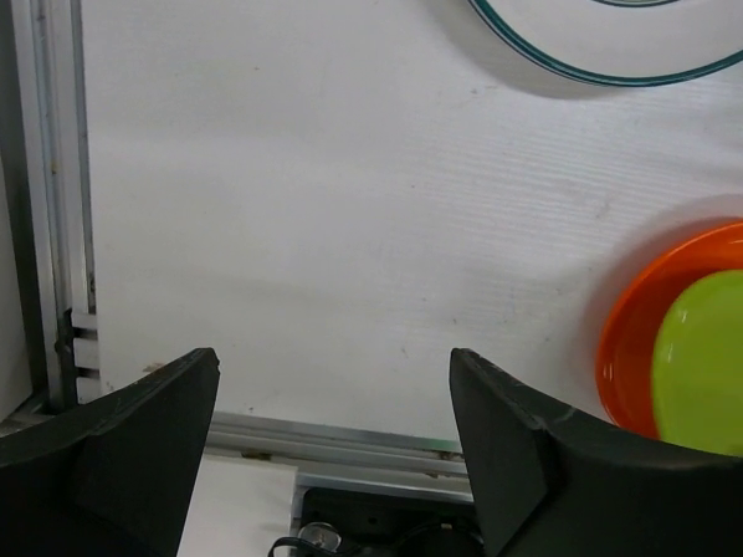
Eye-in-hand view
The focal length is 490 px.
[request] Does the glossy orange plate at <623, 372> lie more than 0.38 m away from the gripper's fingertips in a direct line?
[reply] no
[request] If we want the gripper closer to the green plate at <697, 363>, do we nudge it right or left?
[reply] right
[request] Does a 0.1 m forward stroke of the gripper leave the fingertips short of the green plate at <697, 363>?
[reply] no
